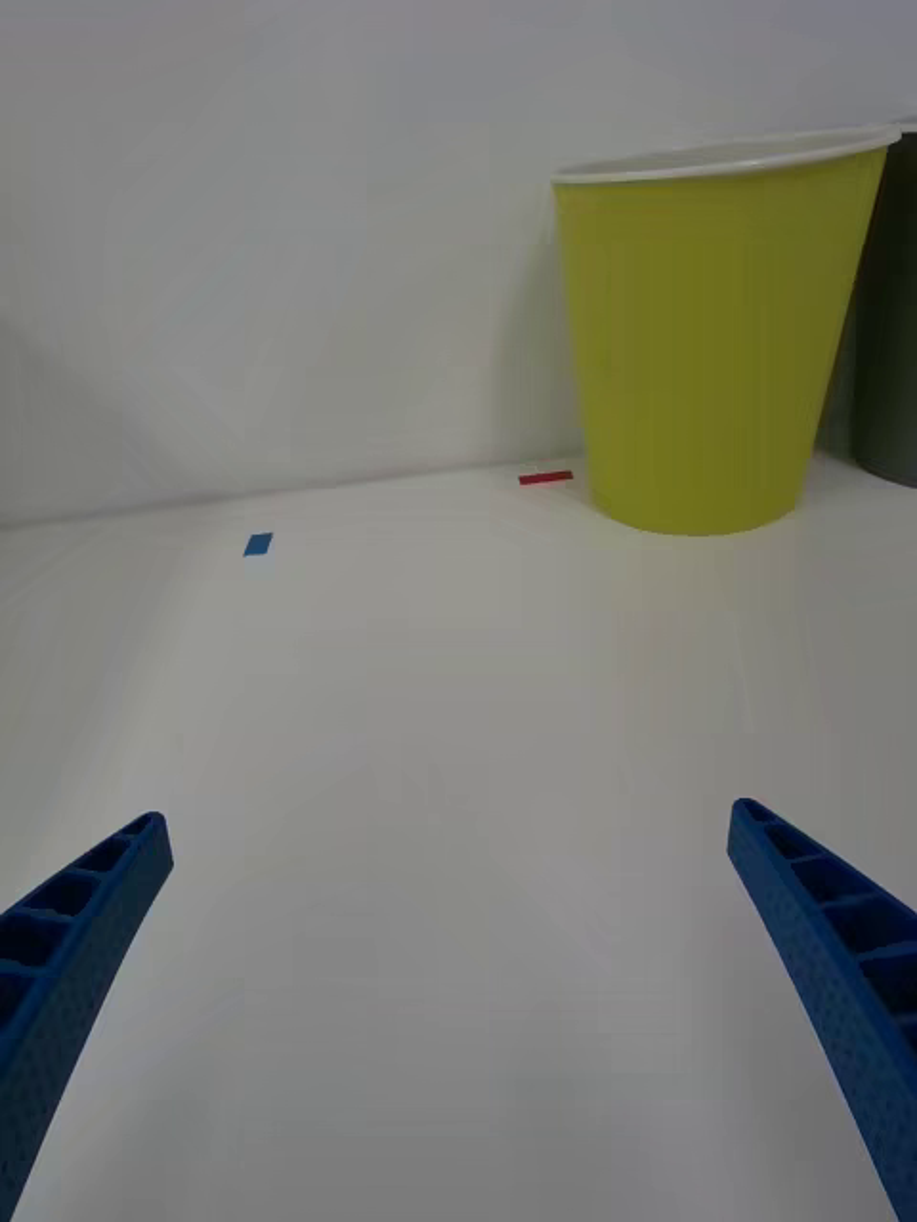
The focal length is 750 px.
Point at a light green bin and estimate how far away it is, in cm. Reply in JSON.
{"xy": [715, 335], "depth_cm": 44.3}
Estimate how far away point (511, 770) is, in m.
0.36
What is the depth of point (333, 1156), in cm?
21.5
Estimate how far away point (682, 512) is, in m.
0.52
